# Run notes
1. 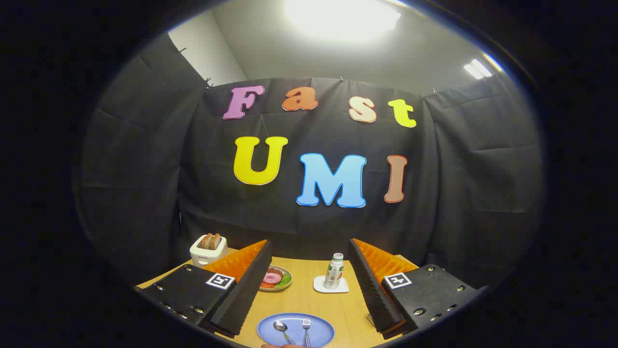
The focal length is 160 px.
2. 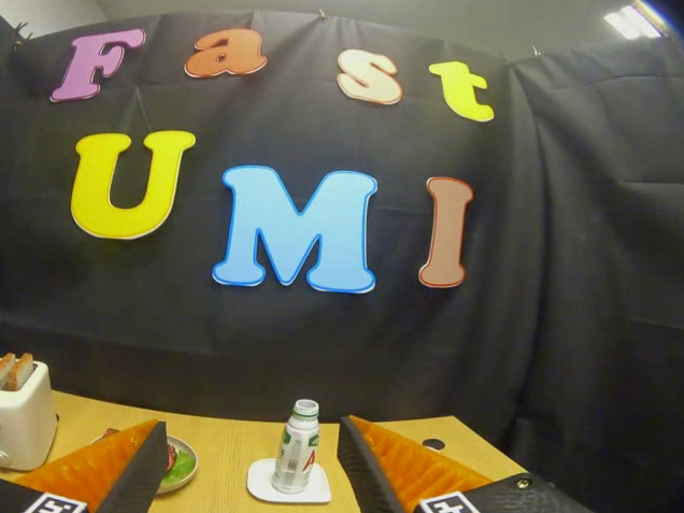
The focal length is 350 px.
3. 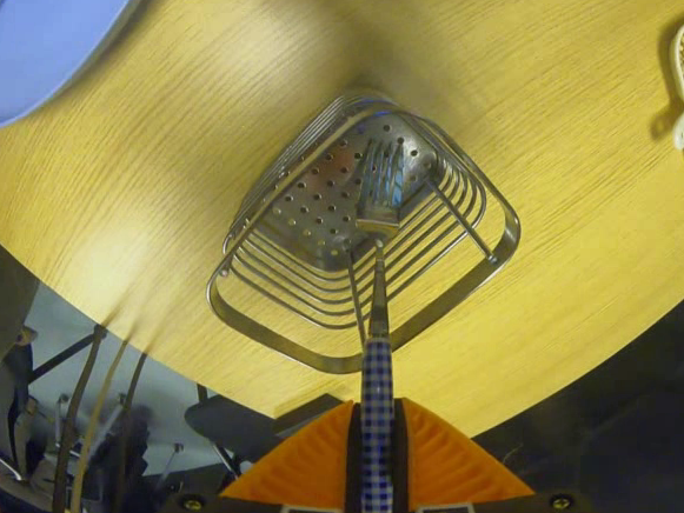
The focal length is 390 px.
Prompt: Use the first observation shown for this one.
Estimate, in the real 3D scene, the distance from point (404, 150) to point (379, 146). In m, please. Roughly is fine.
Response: The distance is about 0.17 m.

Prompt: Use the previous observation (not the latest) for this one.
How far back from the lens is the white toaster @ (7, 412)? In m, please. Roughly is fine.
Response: I'd estimate 0.27 m.

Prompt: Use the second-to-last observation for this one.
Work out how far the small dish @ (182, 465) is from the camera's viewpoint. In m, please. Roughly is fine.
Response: 0.42 m, roughly.

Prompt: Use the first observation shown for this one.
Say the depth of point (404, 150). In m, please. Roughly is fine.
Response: Close to 0.80 m.

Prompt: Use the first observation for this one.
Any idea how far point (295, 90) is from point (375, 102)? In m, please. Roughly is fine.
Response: Around 0.52 m, point to point.

